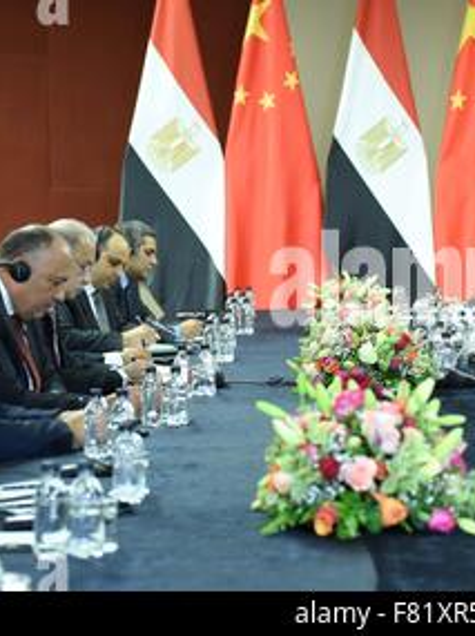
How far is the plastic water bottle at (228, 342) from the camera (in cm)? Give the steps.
Edge pixels: (226, 314), (227, 364)
Physical size ≈ 20.6 cm
Size in the image = √((227 − 226)² + (364 − 314)²) = 50 px
Focal length ≈ 1550 px
Distance = focal length × physical size / size in the image = 1550 × 20.6 / 50 = 638.6 cm
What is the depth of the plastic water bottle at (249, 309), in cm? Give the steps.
Edge pixels: (248, 288), (250, 335)
Physical size ≈ 24.0 cm
Size in the image = √((250 − 248)² + (335 − 288)²) = 47 px
Distance = focal length × physical size / size in the image = 1550 × 24.0 / 47 = 791.5 cm
